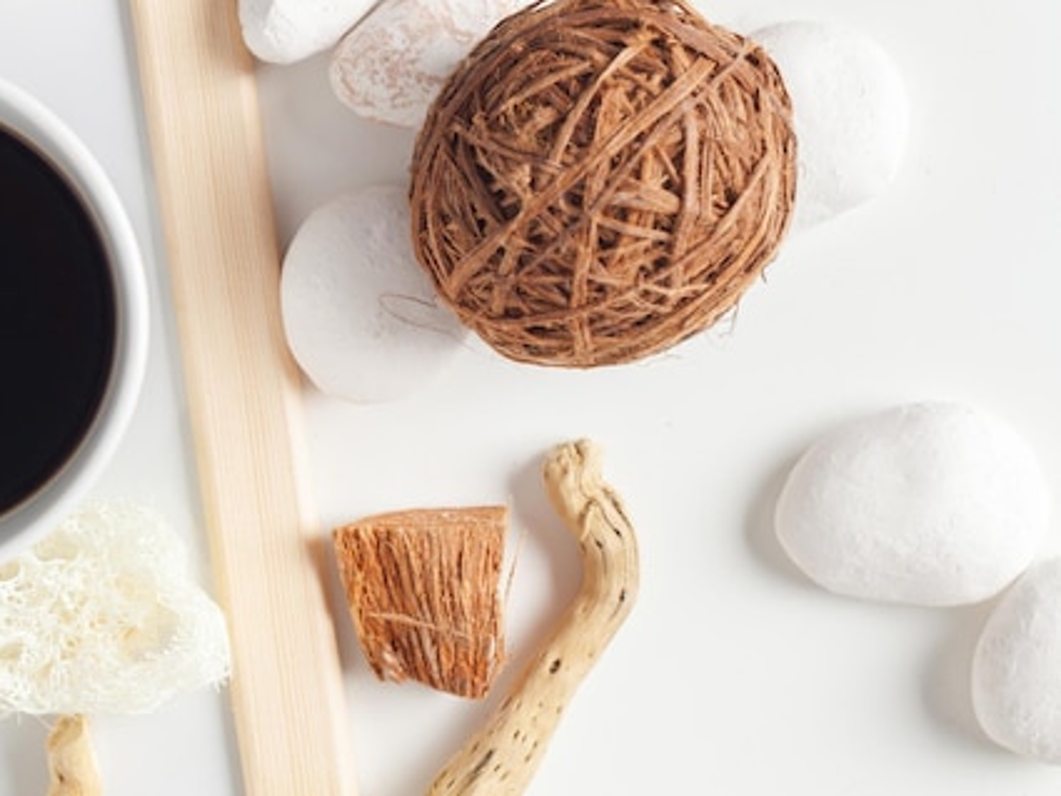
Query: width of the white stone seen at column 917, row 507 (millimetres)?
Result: The width across the white stone seen at column 917, row 507 works out to 45 millimetres.
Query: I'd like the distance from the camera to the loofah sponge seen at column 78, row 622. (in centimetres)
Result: The estimated depth of the loofah sponge seen at column 78, row 622 from the camera is 48.7 centimetres.
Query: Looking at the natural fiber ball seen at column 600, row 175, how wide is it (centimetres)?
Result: From the image, the width of the natural fiber ball seen at column 600, row 175 is estimated at 6.0 centimetres.
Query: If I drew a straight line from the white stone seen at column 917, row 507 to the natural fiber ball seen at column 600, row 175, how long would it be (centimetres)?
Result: The segment joining the white stone seen at column 917, row 507 and the natural fiber ball seen at column 600, row 175 has a length of 9.2 centimetres.
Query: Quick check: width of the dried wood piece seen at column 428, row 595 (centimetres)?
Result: From the image, the width of the dried wood piece seen at column 428, row 595 is estimated at 2.5 centimetres.
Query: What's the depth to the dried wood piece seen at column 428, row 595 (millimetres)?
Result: The dried wood piece seen at column 428, row 595 is at a depth of 496 millimetres.
